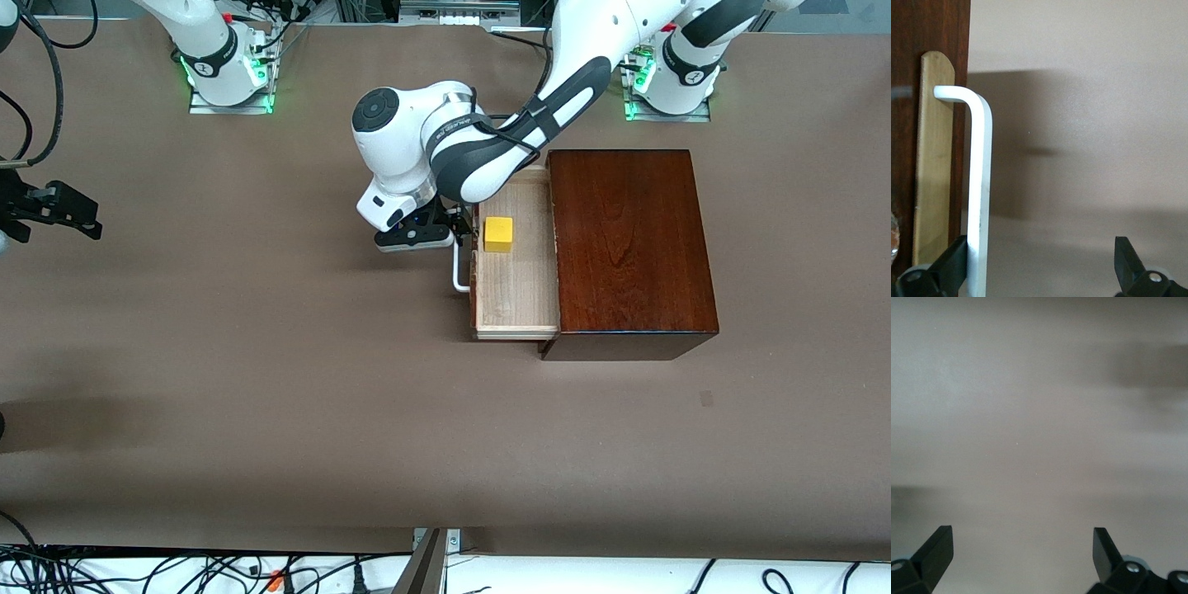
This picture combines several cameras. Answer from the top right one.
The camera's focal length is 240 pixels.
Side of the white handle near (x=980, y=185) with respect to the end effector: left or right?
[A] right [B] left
B
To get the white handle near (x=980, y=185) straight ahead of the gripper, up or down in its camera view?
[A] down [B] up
B
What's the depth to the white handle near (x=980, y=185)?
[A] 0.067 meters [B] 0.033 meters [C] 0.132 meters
C
